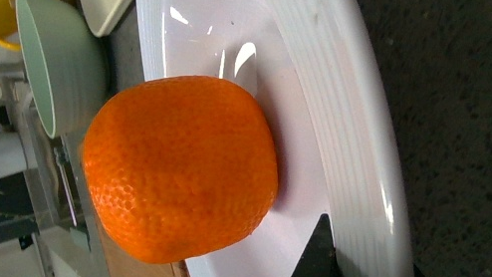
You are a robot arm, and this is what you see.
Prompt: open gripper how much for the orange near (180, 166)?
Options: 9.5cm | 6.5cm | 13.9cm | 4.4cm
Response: 6.5cm

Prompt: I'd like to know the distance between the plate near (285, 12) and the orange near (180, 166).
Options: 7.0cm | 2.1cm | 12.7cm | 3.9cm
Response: 7.0cm

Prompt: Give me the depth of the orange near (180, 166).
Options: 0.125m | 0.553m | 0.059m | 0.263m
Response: 0.125m

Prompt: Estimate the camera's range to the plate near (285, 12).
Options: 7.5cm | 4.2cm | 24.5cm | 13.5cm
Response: 7.5cm

